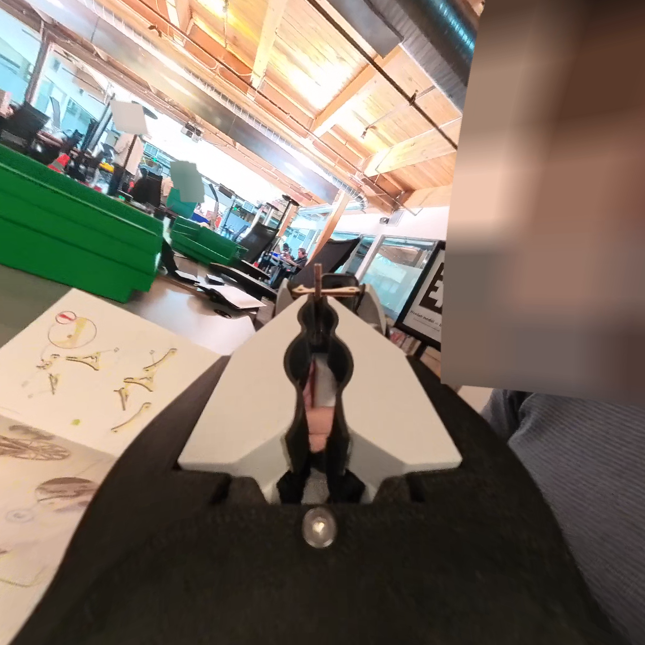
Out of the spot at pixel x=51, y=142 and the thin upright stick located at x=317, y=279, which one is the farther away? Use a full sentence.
Comparing how far the spot at pixel x=51, y=142 and the thin upright stick located at x=317, y=279 are from the camera, the farther is the spot at pixel x=51, y=142.

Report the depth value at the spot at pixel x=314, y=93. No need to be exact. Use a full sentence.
In this image, the depth of the spot at pixel x=314, y=93 is roughly 499 centimeters.

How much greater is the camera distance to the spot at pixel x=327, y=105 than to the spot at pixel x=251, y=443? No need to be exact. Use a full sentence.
The additional distance from the camera to the spot at pixel x=327, y=105, beyond the spot at pixel x=251, y=443, is 505 centimeters.

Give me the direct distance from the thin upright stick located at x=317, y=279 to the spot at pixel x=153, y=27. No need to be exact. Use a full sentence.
The actual distance between the thin upright stick located at x=317, y=279 and the spot at pixel x=153, y=27 is close to 671 centimeters.

